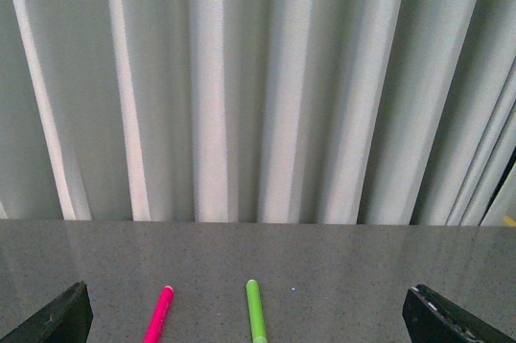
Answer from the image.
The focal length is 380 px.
left/right distance from the fingertips to the pink pen at 155,325
A: 7.0 centimeters left B: 7.0 centimeters right
=> A
Project the fingertip-to-pink pen at 155,325 vector onto the approach axis: how long is it?
A: 14.2 centimeters B: 23.6 centimeters
=> B
